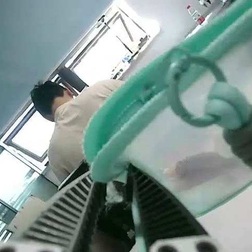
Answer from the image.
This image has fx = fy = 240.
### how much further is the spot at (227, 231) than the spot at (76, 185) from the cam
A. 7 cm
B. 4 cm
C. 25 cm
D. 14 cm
C. 25 cm

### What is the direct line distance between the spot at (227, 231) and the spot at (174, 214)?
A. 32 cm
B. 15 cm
A. 32 cm

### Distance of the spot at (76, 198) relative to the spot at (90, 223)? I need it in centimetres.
1 cm.

